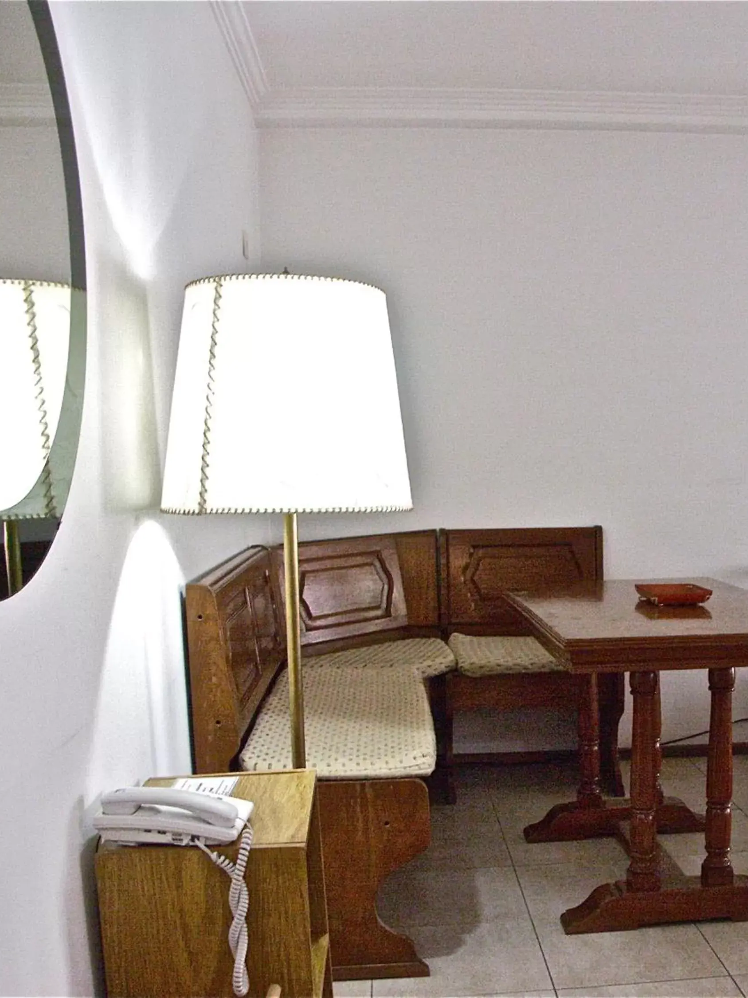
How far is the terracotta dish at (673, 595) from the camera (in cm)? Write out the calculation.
Edge pixels: (637, 593), (712, 593)
Actual size ≈ 24.0 cm
Size in the image = 712 - 637 = 75 px
Focal length ≈ 860 px
Distance from the camera = focal length · actual size / size in the image = 860 · 24.0 / 75 = 275.2 cm
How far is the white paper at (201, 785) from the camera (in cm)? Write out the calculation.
Edge pixels: (171, 785), (235, 785)
Actual size ≈ 12.2 cm
Size in the image = 235 - 171 = 64 px
Distance from the camera = focal length · actual size / size in the image = 860 · 12.2 / 64 = 163.9 cm
